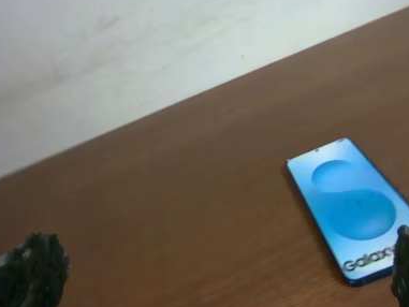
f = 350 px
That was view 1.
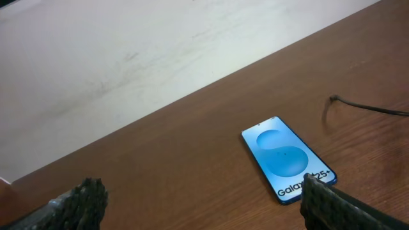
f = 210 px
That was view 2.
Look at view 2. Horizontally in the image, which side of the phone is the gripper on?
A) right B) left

B) left

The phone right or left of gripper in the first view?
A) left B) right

B) right

